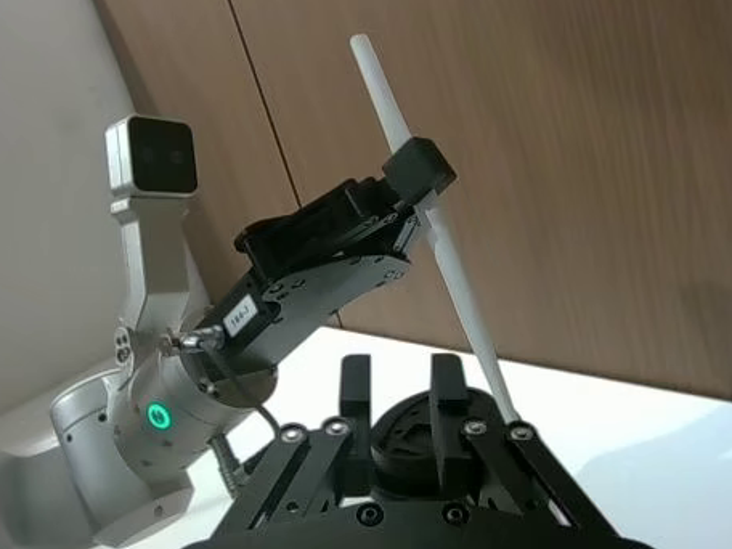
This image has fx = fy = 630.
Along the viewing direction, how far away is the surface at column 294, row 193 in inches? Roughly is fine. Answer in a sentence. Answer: Its depth is about 28 inches.
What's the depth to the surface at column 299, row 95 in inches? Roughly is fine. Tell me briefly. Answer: Maybe 25 inches.
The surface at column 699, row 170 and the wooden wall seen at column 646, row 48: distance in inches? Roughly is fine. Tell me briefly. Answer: 3 inches
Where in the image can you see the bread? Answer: I can't tell, because I don't see any bread.
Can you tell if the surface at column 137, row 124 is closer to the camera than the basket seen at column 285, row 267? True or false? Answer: I'd need a view that shows the basket, and this one doesn't.
